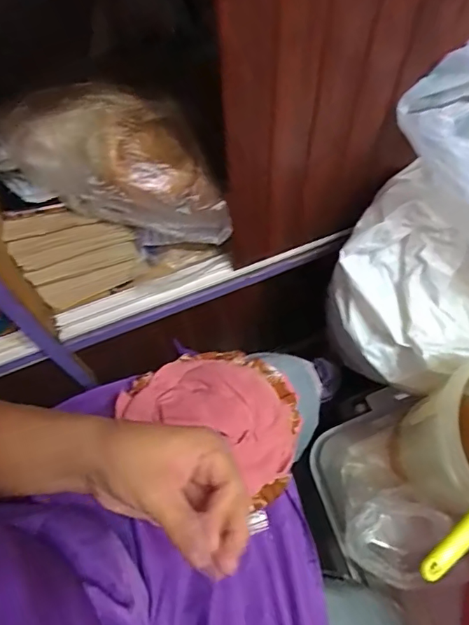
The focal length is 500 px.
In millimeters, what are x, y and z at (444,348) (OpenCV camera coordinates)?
(224, 38, 519)

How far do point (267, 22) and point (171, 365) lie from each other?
1.058ft

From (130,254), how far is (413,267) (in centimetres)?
31.5

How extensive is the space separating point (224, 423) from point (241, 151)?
0.254 m

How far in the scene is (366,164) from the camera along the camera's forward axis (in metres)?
0.532

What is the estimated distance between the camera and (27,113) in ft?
1.617

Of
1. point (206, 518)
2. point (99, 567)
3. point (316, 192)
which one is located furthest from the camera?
point (316, 192)

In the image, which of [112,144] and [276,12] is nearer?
[276,12]

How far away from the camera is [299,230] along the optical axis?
0.599 meters

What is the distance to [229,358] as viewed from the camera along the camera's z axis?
1.711 feet

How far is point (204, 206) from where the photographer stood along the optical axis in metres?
0.496

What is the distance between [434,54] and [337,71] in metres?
0.098

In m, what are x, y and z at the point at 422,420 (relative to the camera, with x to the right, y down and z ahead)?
(0.194, 0.111, 0.501)

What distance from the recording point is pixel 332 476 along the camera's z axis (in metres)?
0.608

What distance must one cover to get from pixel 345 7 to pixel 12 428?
0.368 m

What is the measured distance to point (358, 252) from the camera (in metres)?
0.546

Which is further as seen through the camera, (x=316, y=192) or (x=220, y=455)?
(x=316, y=192)

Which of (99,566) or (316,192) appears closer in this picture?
(99,566)

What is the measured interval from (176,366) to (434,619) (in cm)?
39.0

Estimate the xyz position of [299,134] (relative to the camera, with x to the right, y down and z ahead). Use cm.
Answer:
(6.1, -16.5, 45.9)

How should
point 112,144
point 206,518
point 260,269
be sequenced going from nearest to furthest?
point 206,518 → point 112,144 → point 260,269

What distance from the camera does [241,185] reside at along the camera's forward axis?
0.503m

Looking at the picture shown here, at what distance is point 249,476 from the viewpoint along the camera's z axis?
475 mm
